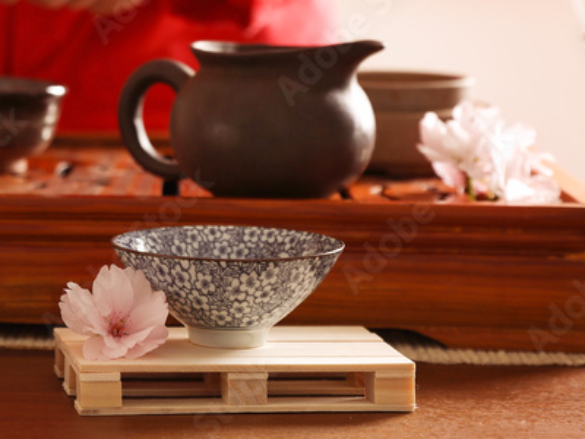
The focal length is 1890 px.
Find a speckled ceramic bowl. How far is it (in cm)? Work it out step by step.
Position in the image: (230, 275)
Edges: (125, 264), (321, 278)
Apparent size = √((321 − 125)² + (278 − 264)²) = 196 px
Real size ≈ 6.0 cm
Distance from the camera = focal length × real size / apparent size = 1890 × 6.0 / 196 = 57.9 cm
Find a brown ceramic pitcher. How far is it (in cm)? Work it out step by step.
Position in the image: (259, 117)
Edges: (119, 120), (373, 120)
Apparent size = 373 − 119 = 254 px
Real size ≈ 9.0 cm
Distance from the camera = focal length × real size / apparent size = 1890 × 9.0 / 254 = 67.0 cm
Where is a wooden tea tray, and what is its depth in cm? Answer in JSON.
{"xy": [72, 242], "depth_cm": 67.2}
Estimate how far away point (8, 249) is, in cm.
67.5
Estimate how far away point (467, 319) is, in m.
0.67
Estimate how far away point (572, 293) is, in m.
0.66
